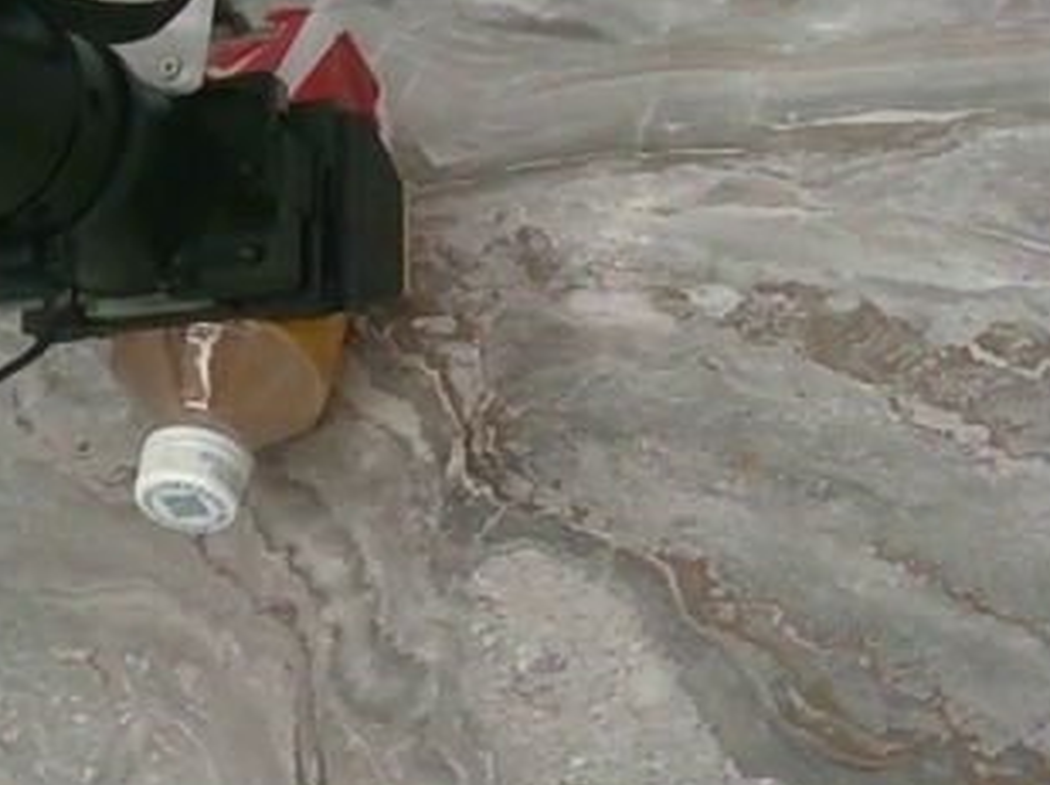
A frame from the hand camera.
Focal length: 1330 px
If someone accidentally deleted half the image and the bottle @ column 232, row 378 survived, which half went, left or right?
right
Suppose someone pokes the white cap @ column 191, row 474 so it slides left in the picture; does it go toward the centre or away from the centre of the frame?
away from the centre
